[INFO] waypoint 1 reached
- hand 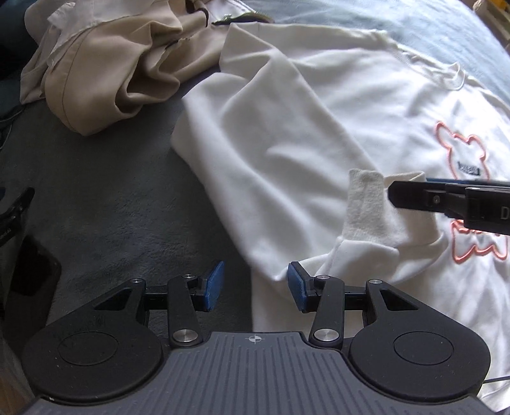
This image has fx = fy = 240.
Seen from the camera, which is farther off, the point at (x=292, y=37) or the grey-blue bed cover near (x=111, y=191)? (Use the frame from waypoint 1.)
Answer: point at (x=292, y=37)
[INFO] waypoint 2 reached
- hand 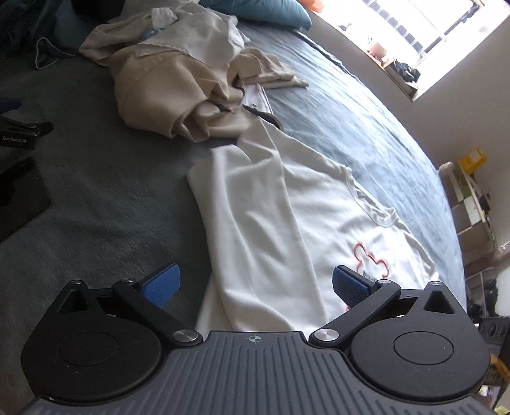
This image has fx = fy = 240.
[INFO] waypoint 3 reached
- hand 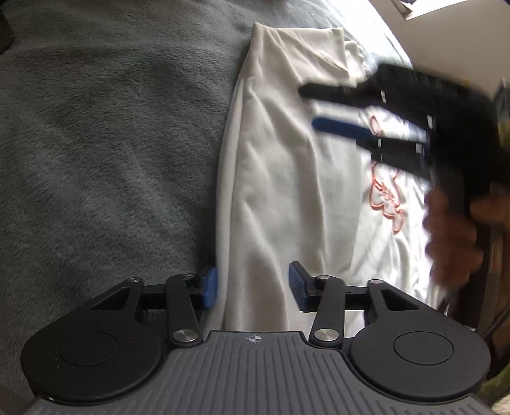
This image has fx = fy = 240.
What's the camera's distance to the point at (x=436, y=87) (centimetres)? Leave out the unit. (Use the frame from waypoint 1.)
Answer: 23.4
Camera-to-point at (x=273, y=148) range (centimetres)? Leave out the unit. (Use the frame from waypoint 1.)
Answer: 18.1
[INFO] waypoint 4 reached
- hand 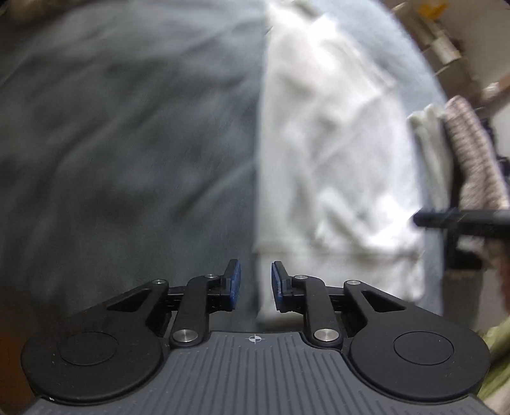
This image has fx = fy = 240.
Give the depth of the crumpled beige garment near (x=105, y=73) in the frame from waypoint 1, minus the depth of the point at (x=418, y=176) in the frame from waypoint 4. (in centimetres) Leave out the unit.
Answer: -21.4
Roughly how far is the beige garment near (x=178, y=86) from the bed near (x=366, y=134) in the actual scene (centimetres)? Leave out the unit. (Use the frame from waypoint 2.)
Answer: 61.4
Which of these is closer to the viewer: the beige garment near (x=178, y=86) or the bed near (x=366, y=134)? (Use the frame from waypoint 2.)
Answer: beige garment
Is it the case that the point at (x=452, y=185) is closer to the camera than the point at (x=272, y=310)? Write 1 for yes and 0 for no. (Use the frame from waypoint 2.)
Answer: 0
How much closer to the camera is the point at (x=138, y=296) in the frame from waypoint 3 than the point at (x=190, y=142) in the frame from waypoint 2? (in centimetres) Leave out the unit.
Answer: 22.1
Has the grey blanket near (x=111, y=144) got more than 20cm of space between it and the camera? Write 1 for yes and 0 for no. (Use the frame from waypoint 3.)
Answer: 0
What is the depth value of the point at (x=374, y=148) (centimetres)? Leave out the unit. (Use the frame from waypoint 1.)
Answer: 19.7
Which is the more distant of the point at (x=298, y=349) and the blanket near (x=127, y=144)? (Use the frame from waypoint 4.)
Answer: blanket near (x=127, y=144)
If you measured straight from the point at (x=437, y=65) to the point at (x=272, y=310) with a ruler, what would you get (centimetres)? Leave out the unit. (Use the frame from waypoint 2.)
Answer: 242.0
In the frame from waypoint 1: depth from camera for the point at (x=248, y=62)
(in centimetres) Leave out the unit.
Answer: 18.8
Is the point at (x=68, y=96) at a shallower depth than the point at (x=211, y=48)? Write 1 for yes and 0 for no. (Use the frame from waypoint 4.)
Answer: 1
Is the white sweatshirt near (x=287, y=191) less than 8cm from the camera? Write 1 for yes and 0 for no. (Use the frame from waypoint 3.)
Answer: 0
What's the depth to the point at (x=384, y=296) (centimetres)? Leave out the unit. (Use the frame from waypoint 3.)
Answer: 8.4
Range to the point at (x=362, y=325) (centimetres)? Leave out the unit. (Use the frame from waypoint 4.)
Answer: 6.6
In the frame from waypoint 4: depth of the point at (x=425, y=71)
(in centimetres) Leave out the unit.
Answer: 67.7
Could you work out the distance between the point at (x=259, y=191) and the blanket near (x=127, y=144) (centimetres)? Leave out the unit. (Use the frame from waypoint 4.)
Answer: 13.1
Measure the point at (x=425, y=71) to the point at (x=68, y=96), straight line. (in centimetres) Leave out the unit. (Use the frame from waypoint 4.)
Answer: 113.1
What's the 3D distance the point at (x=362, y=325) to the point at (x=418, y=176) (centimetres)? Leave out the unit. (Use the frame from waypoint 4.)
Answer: 41.3
